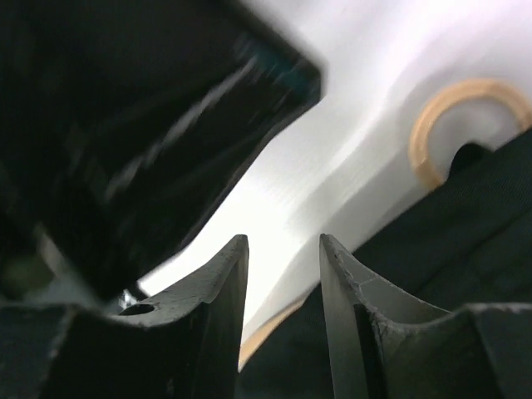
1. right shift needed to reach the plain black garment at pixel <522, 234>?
Yep.
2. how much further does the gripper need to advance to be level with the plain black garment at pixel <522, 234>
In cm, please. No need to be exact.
1
